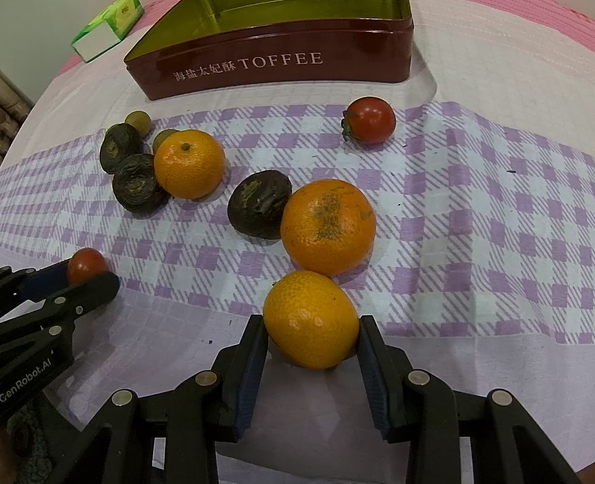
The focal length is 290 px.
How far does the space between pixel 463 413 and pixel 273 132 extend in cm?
17.5

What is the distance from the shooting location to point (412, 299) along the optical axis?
0.124 meters

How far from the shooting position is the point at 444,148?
0.138 metres

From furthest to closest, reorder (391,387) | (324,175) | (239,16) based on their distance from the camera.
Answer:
(239,16) > (324,175) > (391,387)

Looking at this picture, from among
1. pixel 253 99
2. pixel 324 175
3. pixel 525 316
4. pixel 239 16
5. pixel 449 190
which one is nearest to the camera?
pixel 525 316

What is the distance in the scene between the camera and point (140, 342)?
14.4cm

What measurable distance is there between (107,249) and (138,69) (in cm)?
15.2

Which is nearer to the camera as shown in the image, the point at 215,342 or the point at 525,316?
the point at 525,316

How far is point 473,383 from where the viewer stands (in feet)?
0.307

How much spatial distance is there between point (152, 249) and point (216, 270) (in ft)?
0.162

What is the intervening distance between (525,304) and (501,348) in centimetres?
2.4

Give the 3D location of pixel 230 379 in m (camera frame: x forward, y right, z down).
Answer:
(0.077, -0.020, 0.041)

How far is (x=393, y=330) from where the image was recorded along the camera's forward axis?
4.78 inches

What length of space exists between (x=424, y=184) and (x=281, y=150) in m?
0.085

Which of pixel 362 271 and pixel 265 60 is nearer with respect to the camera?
pixel 362 271

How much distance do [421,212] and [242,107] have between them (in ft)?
0.466

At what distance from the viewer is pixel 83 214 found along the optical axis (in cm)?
19.4

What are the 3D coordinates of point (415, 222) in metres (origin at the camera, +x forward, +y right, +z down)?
(0.136, 0.059, -0.010)

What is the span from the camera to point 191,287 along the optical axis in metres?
0.149

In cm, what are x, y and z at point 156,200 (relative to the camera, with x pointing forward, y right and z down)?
(16.6, -8.9, -2.7)

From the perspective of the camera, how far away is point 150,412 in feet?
0.211

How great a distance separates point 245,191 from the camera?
0.452 feet

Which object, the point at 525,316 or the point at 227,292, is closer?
the point at 525,316
